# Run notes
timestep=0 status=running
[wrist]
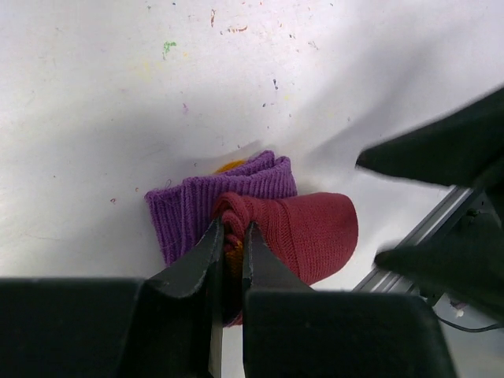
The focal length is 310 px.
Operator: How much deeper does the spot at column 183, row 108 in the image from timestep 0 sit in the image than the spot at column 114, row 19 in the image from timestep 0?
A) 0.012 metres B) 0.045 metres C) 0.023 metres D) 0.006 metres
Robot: C
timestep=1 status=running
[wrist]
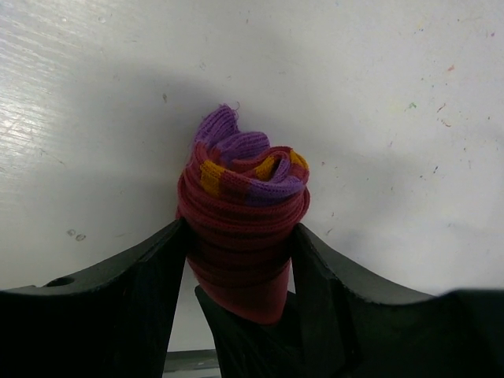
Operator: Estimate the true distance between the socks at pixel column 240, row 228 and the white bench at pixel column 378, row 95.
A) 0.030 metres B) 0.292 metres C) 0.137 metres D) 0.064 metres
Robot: C
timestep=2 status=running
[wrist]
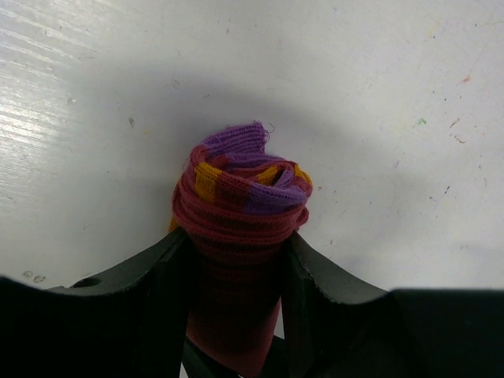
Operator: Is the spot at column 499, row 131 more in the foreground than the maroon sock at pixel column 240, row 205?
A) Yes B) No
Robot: B
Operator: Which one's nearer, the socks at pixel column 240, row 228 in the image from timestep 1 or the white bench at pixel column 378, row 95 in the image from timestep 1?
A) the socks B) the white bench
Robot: A
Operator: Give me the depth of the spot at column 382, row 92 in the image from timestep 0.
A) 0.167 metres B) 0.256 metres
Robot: B
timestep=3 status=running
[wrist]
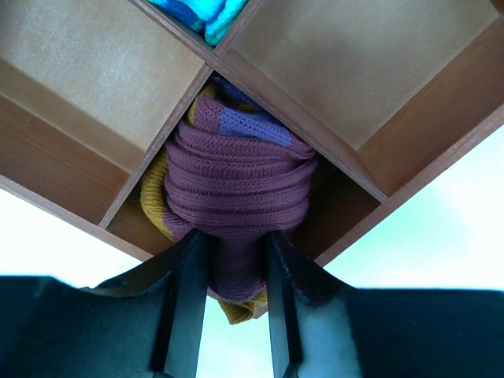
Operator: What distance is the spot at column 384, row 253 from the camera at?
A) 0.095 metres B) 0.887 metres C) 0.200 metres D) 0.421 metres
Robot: C
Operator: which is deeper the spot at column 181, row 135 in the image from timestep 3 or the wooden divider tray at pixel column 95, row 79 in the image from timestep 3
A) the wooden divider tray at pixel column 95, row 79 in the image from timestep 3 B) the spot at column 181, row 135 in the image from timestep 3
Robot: A
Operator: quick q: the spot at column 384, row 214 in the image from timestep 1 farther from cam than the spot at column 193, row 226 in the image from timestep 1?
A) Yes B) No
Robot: A
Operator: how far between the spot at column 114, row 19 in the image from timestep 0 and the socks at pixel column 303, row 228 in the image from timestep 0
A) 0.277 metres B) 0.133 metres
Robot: B
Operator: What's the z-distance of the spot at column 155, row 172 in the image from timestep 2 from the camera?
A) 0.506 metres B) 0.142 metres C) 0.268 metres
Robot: B
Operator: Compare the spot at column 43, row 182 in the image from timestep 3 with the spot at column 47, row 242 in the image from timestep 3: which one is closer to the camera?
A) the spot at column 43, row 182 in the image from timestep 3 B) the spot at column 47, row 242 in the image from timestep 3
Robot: A
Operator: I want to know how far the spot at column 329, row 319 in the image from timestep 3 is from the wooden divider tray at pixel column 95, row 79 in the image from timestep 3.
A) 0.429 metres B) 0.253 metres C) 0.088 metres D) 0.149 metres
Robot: D
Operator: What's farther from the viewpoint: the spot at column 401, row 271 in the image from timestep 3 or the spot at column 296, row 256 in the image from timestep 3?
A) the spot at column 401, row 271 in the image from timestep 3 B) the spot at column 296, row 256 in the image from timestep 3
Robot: A
